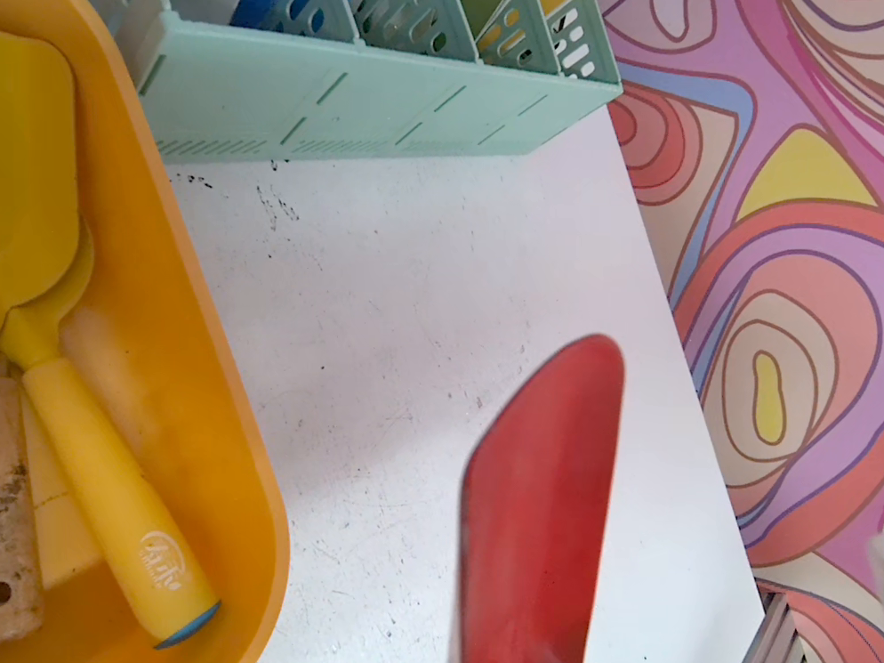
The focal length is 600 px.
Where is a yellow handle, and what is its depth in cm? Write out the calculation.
Pixel: (134, 529)
Opposite edges: (43, 363), (191, 633)
Size in the image = √((191 - 43)² + (633 - 363)²) = 308 px
Physical size ≈ 10.1 cm
Distance = focal length × physical size / size in the image = 600 × 10.1 / 308 = 19.7 cm
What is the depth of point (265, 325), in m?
0.295
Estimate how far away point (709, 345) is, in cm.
65.9
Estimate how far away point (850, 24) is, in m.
0.509
